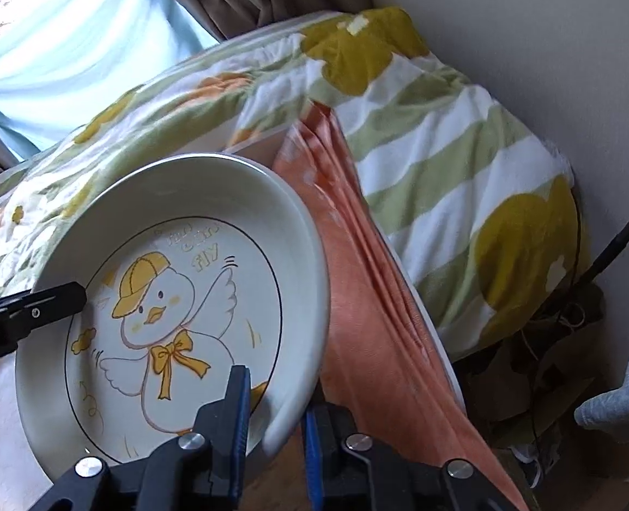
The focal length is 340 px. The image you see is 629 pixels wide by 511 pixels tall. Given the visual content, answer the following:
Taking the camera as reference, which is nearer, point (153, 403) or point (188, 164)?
point (153, 403)

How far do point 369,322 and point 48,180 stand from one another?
3.264ft

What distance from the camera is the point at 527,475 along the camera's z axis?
0.437 meters

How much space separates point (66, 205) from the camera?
652 mm

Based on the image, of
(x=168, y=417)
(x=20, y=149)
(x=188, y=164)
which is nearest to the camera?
(x=168, y=417)

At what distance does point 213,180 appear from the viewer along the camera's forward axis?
0.476 ft

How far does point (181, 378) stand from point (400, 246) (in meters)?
0.296

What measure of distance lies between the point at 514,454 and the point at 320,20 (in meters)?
1.122

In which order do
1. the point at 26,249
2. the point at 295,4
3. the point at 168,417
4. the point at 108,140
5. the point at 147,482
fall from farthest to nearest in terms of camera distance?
1. the point at 295,4
2. the point at 108,140
3. the point at 26,249
4. the point at 168,417
5. the point at 147,482

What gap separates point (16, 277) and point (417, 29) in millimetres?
1077

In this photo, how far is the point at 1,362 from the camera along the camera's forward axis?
20.7 centimetres

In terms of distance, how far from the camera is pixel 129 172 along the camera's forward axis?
494 millimetres

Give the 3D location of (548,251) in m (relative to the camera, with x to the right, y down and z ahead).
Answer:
(0.279, -0.014, 0.328)

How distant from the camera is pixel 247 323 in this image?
12.9 cm

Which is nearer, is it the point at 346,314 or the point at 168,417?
the point at 168,417

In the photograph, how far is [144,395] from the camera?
0.408ft

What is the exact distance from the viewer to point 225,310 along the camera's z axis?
0.444 ft

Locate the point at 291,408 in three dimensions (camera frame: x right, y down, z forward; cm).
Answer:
(-0.6, 4.2, 8.6)

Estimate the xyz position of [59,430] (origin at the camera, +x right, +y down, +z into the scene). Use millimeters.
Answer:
(-122, 83, 111)

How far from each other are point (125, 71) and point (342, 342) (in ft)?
4.450

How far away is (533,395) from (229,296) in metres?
0.601

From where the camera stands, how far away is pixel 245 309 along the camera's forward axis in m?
0.132

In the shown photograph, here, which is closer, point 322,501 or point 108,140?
point 322,501
